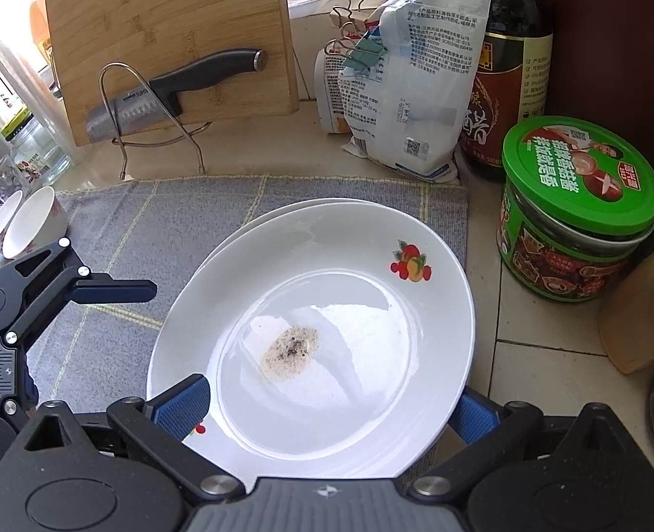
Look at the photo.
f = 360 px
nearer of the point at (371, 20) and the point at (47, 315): point at (47, 315)
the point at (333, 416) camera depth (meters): 0.152
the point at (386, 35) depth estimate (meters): 0.206
